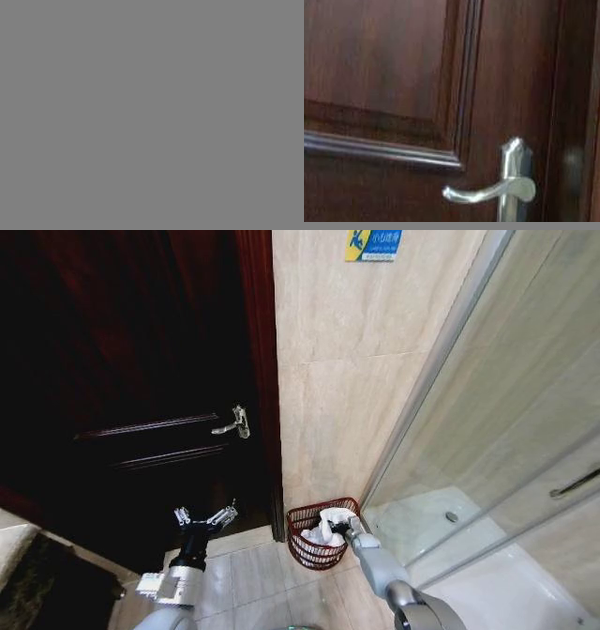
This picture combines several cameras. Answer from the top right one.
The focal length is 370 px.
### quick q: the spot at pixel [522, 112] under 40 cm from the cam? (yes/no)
no

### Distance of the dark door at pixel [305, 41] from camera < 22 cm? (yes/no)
no

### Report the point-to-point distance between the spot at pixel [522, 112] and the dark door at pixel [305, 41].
approximately 28 cm

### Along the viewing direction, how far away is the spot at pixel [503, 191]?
approximately 44 cm

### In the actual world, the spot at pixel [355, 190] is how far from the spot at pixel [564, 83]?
approximately 28 cm

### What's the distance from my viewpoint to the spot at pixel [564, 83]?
approximately 48 cm

